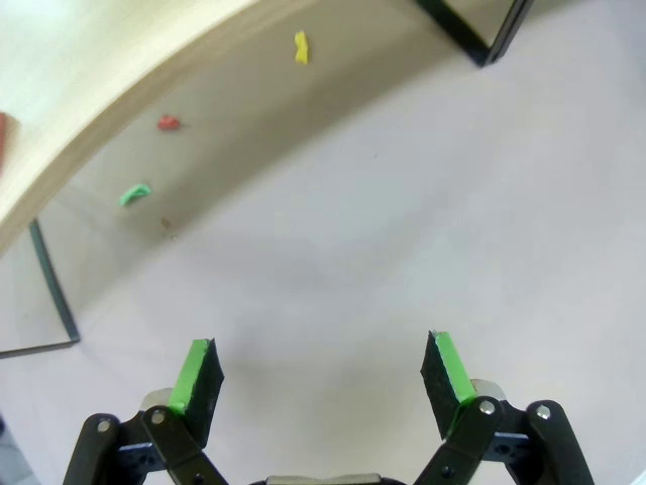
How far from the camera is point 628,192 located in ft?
0.756

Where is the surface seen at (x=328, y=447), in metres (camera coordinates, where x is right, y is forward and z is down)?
(0.009, 0.228, 0.136)

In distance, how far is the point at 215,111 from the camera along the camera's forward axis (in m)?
0.253

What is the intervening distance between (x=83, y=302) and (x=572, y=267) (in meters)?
0.378

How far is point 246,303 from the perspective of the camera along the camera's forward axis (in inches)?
9.45

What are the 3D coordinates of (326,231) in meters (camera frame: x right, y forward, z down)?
(0.008, 0.241, -0.012)

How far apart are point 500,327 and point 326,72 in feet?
0.729

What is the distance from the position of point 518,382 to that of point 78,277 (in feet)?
1.125

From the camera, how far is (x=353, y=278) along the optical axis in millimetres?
237

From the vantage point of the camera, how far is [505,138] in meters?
0.239

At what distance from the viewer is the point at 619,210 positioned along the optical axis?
0.753 feet

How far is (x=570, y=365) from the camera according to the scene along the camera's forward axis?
0.222m

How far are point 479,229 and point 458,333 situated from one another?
72 millimetres

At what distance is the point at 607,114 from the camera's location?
237mm

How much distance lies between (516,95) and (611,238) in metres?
0.140

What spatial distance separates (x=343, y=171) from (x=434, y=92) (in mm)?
94

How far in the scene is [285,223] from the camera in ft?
0.798

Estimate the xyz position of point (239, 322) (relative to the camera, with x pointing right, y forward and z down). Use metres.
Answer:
(-0.051, 0.239, 0.049)
